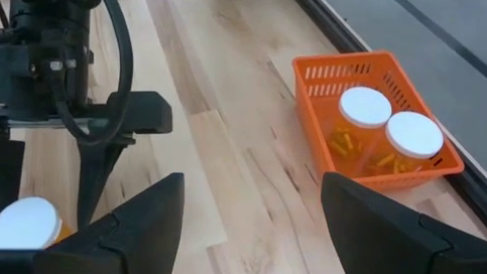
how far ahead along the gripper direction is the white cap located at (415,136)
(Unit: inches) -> 6.2 in
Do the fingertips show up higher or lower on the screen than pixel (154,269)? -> higher
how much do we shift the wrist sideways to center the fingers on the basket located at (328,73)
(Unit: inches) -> 4.1 in to the right
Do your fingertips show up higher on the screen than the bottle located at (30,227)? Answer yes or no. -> yes
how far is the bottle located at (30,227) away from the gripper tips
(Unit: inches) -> 7.7 in
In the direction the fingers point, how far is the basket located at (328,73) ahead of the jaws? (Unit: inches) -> 10.5 in
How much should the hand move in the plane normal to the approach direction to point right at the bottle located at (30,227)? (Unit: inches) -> 5.7 in to the left; 3.5 in down
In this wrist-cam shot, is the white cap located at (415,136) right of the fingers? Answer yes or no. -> yes
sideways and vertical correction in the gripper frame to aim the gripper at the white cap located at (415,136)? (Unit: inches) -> 5.9 in to the right; 1.8 in down
